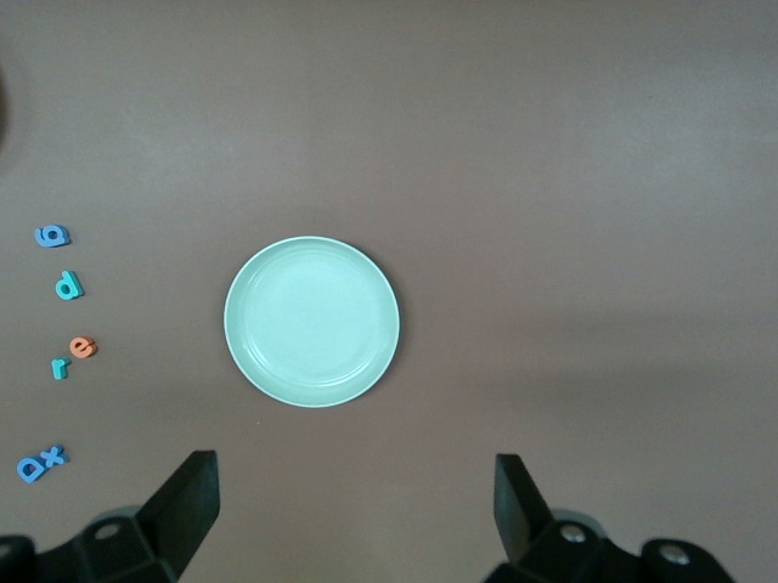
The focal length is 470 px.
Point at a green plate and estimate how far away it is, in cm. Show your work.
Pixel: (311, 321)
Endpoints: (224, 321), (400, 321)
Span in the image = 400 - 224 = 176 px
Actual span: about 20.0 cm
Distance from the camera = focal length * actual span / span in the image = 470 * 20.0 / 176 = 53.4 cm
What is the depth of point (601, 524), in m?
0.59
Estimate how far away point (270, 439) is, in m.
0.58
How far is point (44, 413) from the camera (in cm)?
58.6
